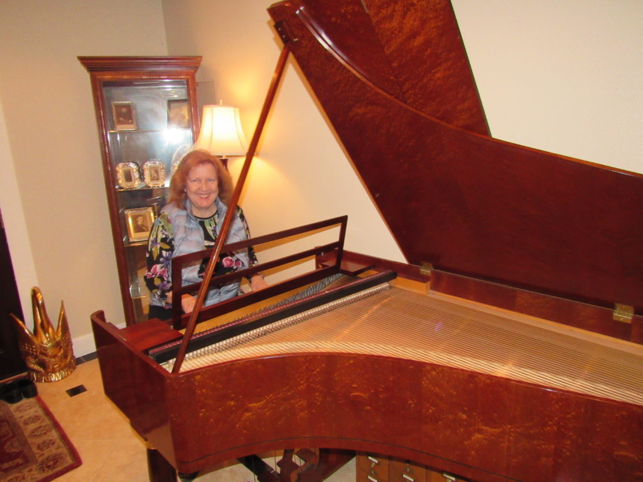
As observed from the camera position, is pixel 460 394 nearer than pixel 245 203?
Yes

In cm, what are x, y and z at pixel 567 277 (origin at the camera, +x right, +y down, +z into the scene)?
(72, 11, 129)

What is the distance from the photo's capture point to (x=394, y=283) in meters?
1.78

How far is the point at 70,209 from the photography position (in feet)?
9.52

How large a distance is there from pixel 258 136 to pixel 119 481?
1753mm

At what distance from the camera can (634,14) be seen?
1.31 metres

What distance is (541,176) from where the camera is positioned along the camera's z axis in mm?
1096

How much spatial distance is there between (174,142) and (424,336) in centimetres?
233

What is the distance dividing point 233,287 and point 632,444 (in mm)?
1628

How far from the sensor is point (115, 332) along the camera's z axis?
1.30m

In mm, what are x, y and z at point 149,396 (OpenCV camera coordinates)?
(-459, 417, 1180)

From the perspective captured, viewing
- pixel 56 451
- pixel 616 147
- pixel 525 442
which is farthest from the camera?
pixel 56 451

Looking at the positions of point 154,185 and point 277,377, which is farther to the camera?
point 154,185

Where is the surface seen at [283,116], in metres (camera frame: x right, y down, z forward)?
(-0.21, -0.70, 2.46)

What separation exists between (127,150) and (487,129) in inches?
98.1

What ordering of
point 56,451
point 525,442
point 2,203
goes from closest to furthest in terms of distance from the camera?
1. point 525,442
2. point 56,451
3. point 2,203

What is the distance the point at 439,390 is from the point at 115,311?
2753mm

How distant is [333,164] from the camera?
2277 mm

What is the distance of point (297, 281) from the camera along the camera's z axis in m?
1.70

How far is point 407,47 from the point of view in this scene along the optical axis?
110 cm

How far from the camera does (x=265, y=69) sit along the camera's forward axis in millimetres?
2486

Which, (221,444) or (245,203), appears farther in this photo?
(245,203)

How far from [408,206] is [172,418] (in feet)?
3.08
